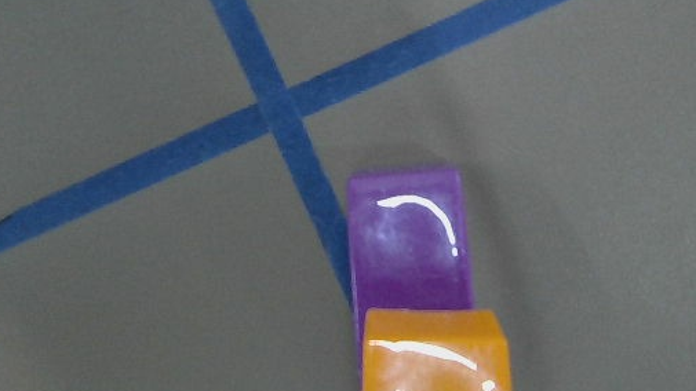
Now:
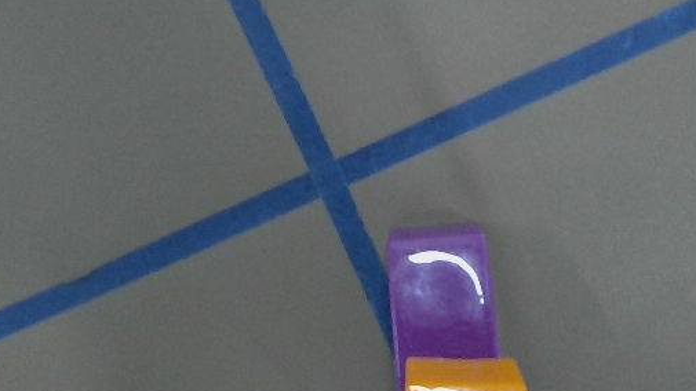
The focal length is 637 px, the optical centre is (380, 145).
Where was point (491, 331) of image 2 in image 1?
[465, 280]
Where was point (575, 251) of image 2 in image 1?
[557, 192]
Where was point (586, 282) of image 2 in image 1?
[569, 228]
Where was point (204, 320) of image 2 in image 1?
[136, 273]
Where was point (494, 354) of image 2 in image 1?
[468, 305]
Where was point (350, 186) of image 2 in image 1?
[305, 119]
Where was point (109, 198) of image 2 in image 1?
[27, 133]
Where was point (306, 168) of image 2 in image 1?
[254, 98]
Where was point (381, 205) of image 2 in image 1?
[339, 141]
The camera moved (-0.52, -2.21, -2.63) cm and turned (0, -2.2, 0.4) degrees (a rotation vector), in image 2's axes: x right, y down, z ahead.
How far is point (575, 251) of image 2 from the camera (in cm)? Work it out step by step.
In image 1: (557, 192)
Lens distortion: small
With the camera's turn undone = (557, 192) rotated by (0, 2.2, -0.4) degrees = (584, 191)
Parallax in y = 191 - 251 = -60 px
Pixels from centre = 191 - 145 = 46 px
Depth = (focal length × move down - pixels from centre × move ahead) / parallax = (637 × (-2.21) - 46 × (-2.63)) / (-60) = (-1407.77 - (-120.98)) / (-60) = -1286.79 / (-60) = 21.4 cm
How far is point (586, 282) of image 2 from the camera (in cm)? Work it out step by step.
In image 1: (569, 228)
Lens distortion: small
With the camera's turn undone = (569, 228) rotated by (0, 2.2, -0.4) degrees = (597, 228)
Parallax in y = 228 - 282 = -54 px
Pixels from centre = 228 - 145 = 83 px
Depth = (focal length × move down - pixels from centre × move ahead) / parallax = (637 × (-2.21) - 83 × (-2.63)) / (-54) = (-1407.77 - (-218.29)) / (-54) = -1189.48 / (-54) = 22.0 cm
